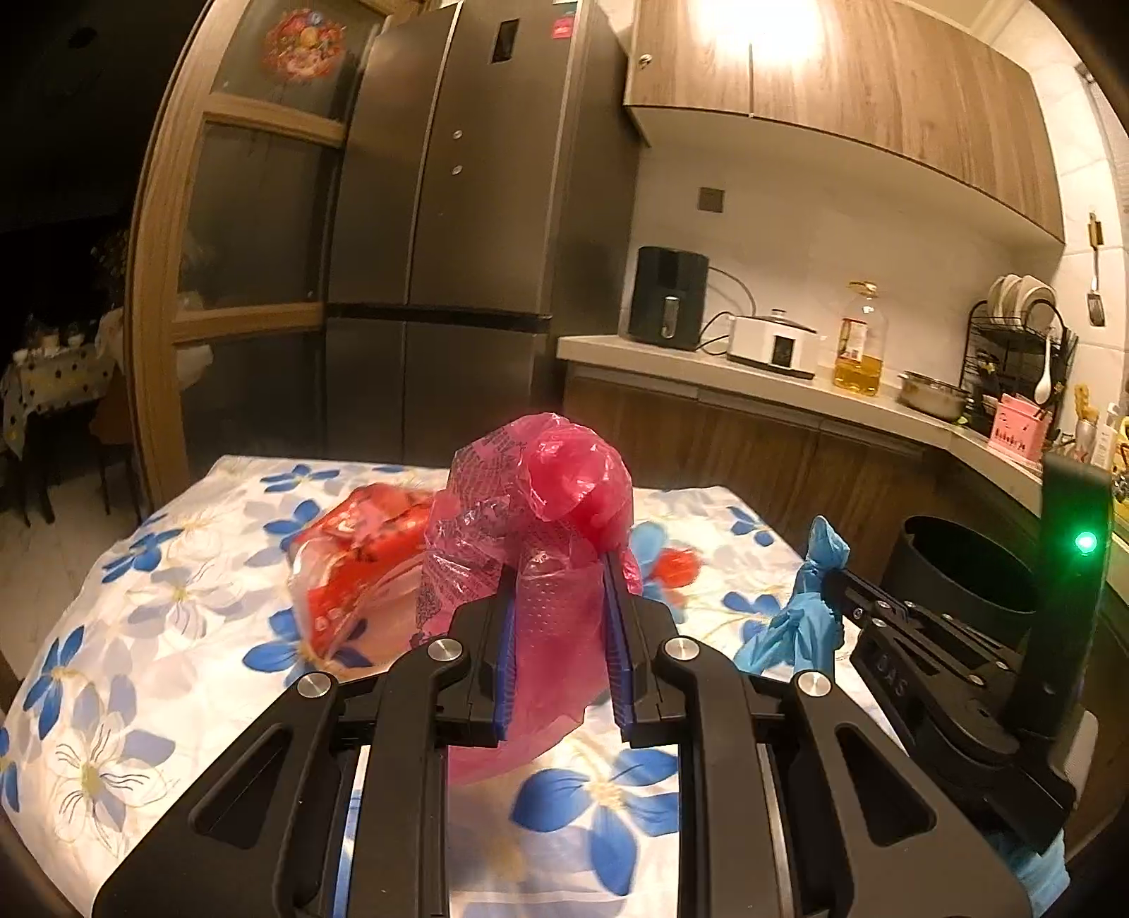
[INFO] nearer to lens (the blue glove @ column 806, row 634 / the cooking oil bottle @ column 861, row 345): the blue glove
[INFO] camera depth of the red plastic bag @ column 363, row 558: 200mm
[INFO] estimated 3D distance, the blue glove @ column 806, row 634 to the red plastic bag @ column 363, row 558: 225mm
